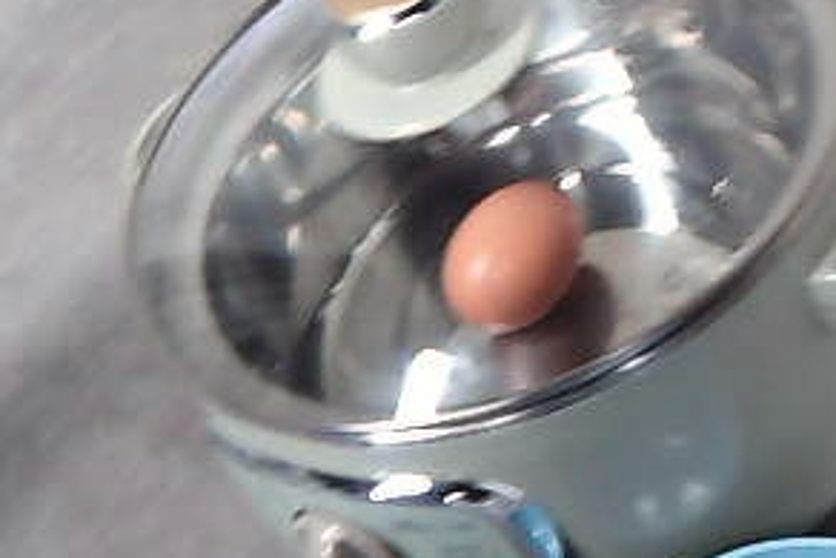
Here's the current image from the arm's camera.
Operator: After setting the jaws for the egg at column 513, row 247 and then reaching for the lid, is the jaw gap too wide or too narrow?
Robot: Too narrow
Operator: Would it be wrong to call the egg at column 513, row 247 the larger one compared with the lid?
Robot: Yes
